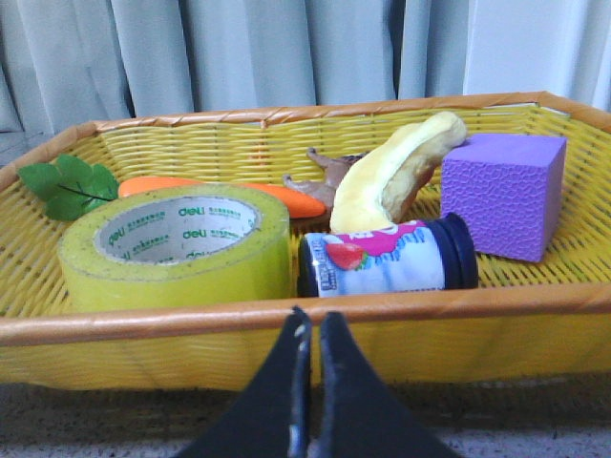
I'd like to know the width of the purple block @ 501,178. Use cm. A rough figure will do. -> 7 cm
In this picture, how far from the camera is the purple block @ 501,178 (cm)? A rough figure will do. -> 27 cm
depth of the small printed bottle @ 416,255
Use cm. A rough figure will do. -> 22 cm
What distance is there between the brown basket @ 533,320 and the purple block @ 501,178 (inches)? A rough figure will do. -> 5 in
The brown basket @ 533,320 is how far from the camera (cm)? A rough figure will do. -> 15 cm
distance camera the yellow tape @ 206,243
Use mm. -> 286 mm
